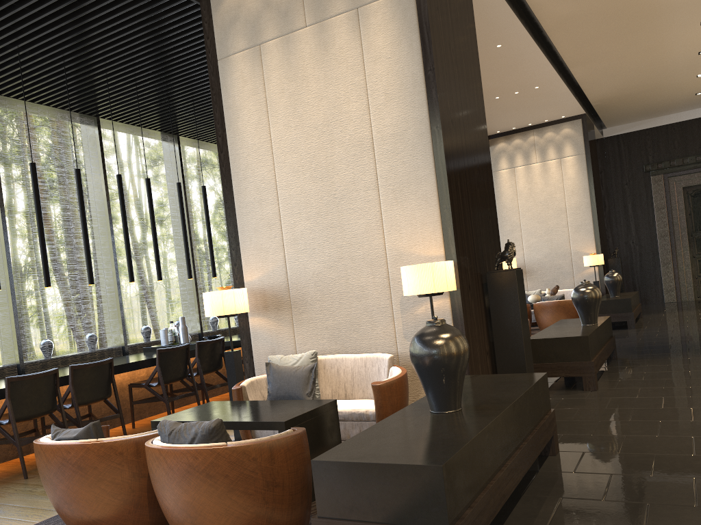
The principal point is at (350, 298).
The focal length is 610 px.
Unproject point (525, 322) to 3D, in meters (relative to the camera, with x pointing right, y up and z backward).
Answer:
(1.41, -0.19, -4.90)

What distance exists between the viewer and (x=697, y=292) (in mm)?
14260

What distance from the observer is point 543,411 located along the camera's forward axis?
12.2 feet

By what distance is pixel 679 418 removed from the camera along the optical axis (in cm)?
435

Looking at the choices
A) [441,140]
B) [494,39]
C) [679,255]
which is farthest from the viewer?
[679,255]

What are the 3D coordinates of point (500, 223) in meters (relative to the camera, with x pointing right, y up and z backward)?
(3.26, 1.63, -13.23)

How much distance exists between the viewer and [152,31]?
5.99 meters

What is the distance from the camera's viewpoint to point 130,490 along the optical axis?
10.2ft

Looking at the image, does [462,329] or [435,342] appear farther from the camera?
[462,329]

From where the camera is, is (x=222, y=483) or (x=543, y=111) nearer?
(x=222, y=483)

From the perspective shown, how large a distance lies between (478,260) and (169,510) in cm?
312

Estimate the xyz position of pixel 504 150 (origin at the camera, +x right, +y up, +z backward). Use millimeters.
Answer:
(3314, 3187, -13067)

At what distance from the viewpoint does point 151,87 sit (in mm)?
7443

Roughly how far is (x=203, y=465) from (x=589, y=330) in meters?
4.54

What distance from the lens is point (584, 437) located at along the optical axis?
13.6 ft

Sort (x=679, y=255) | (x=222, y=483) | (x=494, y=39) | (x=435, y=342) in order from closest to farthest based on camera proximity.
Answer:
(x=222, y=483)
(x=435, y=342)
(x=494, y=39)
(x=679, y=255)

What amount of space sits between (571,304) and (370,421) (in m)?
7.15

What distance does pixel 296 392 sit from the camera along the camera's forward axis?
4599 millimetres

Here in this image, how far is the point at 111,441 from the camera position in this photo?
10.0ft

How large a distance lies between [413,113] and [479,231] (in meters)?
1.13

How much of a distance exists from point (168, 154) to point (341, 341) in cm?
606

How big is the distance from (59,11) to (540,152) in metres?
9.84

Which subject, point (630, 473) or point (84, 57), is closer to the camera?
point (630, 473)
